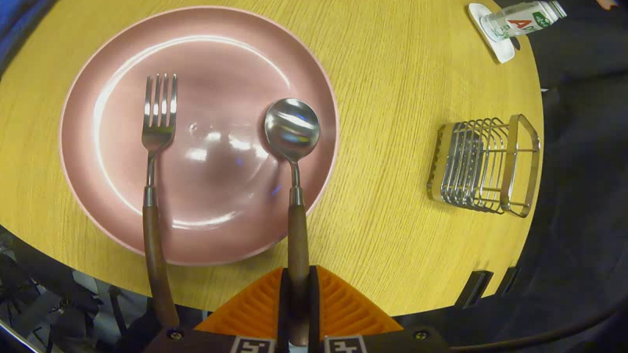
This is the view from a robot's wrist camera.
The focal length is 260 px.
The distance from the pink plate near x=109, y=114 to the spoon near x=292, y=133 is 14.7 cm.
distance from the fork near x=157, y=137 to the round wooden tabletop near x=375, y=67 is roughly 22.2 cm
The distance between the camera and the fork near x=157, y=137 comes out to 15.8 cm.
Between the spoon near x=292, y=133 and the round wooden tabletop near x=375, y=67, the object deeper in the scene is the round wooden tabletop.
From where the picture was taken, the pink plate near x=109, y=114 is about 14.4 cm away.
